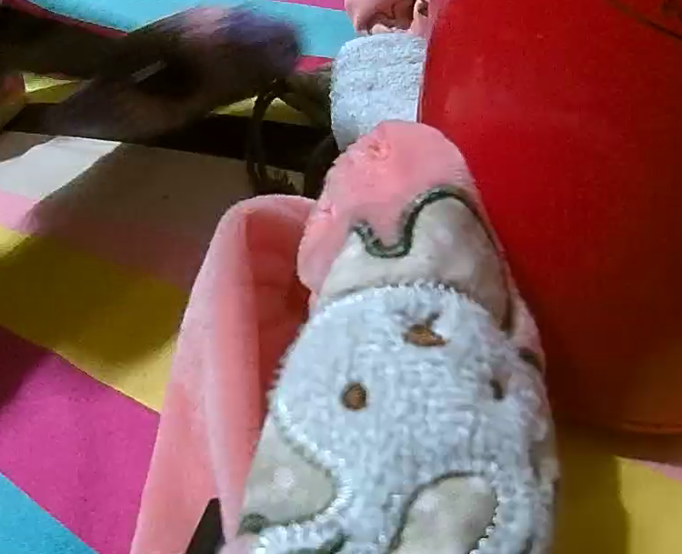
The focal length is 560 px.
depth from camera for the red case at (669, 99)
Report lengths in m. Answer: It's roughly 0.089 m from the lens.
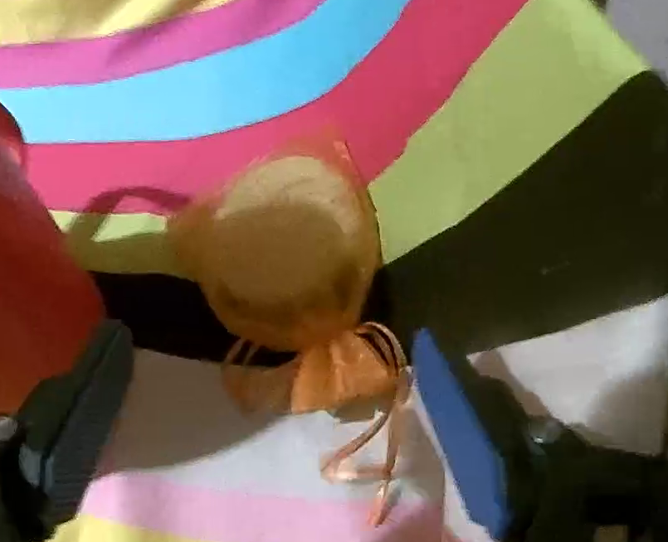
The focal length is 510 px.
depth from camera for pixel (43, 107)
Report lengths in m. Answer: It's roughly 0.331 m from the lens.
